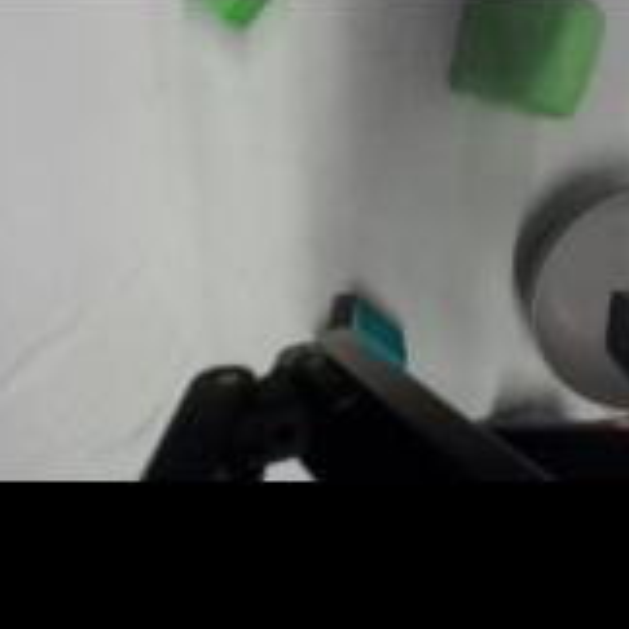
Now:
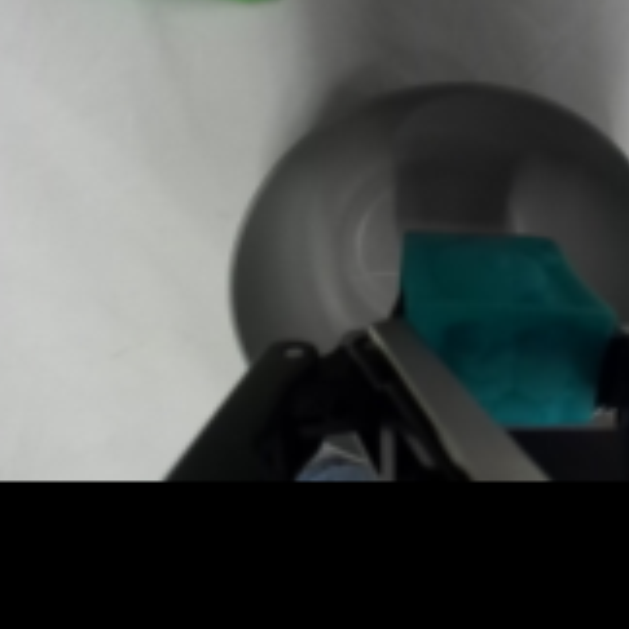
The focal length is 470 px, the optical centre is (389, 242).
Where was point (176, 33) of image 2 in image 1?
[498, 128]
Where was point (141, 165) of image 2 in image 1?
[452, 197]
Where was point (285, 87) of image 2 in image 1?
[549, 166]
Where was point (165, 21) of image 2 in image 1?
[494, 121]
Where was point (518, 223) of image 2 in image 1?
out of view
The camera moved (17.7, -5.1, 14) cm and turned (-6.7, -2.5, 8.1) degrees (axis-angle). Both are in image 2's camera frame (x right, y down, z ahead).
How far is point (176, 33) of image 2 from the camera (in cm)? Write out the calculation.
Match in image 1: (498, 128)
Lens distortion: small
Corrected for the turn = (498, 128) rotated by (6.7, 2.5, -8.1) degrees = (502, 50)
Shift in x = 502 - 176 = 326 px
Pixels from centre = 502 - 389 = 113 px
Depth = (focal length × move right - pixels from centre × move ahead) / shift = (470 × 17.7 - 113 × 14) / 326 = (8319 - 1582) / 326 = 6737 / 326 = 20.7 cm
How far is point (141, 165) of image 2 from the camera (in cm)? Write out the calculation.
Match in image 1: (452, 197)
Lens distortion: small
Corrected for the turn = (452, 197) rotated by (6.7, 2.5, -8.1) degrees = (463, 130)
Shift in x = 463 - 141 = 322 px
Pixels from centre = 463 - 389 = 74 px
Depth = (focal length × move right - pixels from centre × move ahead) / shift = (470 × 17.7 - 74 × 14) / 322 = (8319 - 1036) / 322 = 7283 / 322 = 22.6 cm
